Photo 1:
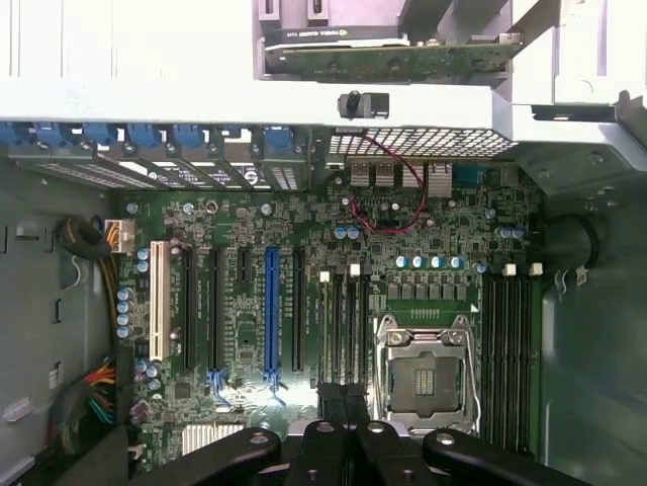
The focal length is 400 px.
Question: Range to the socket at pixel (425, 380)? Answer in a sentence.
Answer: Relative to the camera, the socket at pixel (425, 380) sits at a depth of 30.2 centimetres.

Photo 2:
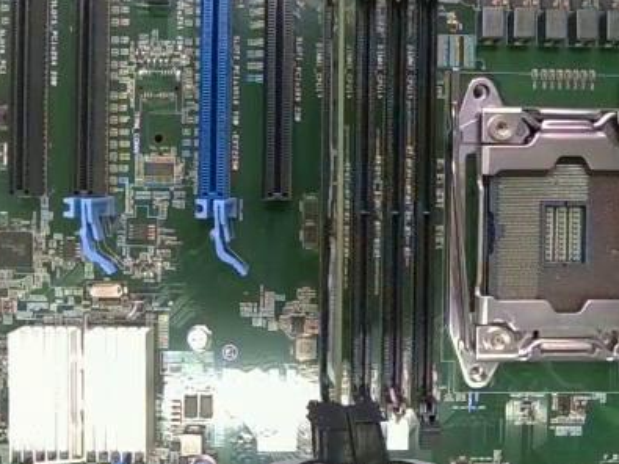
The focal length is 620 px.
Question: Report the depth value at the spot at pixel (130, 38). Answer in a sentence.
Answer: Relative to the camera, the spot at pixel (130, 38) sits at a depth of 20.3 centimetres.

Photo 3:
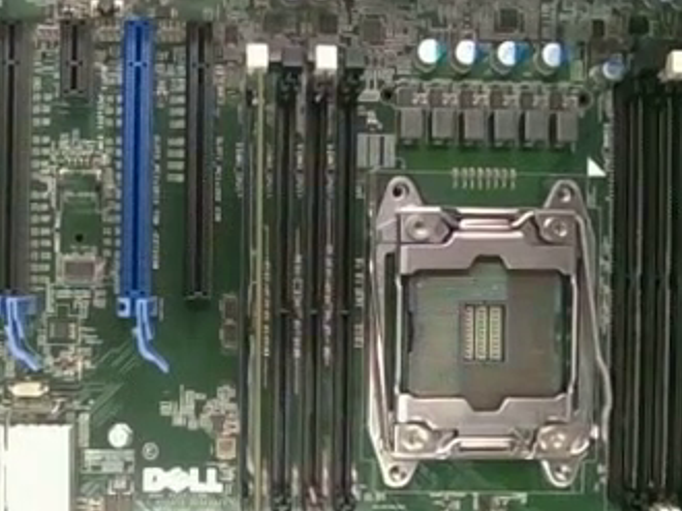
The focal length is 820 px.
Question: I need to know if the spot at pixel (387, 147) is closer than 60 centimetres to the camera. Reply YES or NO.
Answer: YES

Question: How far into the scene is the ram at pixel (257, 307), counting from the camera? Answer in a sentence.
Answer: The ram at pixel (257, 307) appears at a camera distance of 27.1 centimetres.

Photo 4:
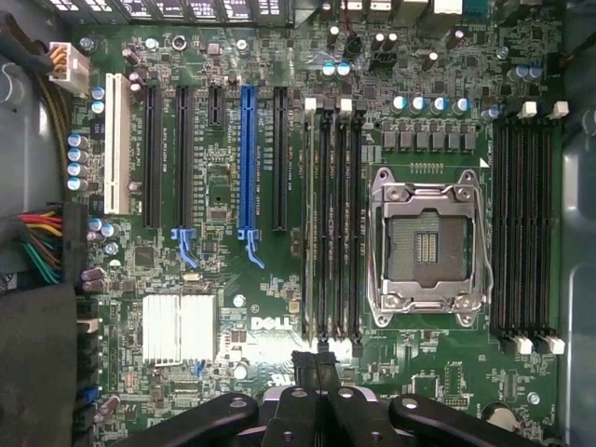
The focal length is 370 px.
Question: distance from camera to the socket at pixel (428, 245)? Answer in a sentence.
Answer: The picture puts the socket at pixel (428, 245) at a depth of 23.9 centimetres.

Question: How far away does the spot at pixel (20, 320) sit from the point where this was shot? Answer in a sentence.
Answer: By my estimate, the spot at pixel (20, 320) is 17.0 centimetres from the camera.

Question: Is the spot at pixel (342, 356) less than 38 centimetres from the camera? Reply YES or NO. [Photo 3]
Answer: YES

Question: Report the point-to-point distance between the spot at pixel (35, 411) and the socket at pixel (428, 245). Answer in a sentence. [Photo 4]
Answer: The 3D distance between the spot at pixel (35, 411) and the socket at pixel (428, 245) comes to 23.8 centimetres.

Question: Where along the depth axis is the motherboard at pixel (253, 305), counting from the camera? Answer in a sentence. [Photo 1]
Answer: The distance from the camera to the motherboard at pixel (253, 305) is 30.2 centimetres.

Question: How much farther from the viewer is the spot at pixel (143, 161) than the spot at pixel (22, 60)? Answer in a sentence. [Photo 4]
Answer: The distance from the camera to the spot at pixel (143, 161) minus the distance to the spot at pixel (22, 60) comes out to 4.4 centimetres.

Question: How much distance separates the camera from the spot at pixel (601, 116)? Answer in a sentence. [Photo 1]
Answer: Measured from the camera, the spot at pixel (601, 116) is 17.3 centimetres away.

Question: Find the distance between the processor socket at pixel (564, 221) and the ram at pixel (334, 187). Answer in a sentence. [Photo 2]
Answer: The vector from the processor socket at pixel (564, 221) to the ram at pixel (334, 187) has a length of 7.8 centimetres.

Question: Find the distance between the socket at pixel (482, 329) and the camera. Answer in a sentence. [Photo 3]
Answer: The range from the camera to the socket at pixel (482, 329) is 28.1 centimetres.

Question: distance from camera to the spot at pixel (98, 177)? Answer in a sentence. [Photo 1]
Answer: By my estimate, the spot at pixel (98, 177) is 24.5 centimetres from the camera.

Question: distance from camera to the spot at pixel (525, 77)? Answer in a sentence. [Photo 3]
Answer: The estimated depth of the spot at pixel (525, 77) from the camera is 29.0 centimetres.

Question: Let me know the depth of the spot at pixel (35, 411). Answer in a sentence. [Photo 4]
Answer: The picture puts the spot at pixel (35, 411) at a depth of 18.1 centimetres.

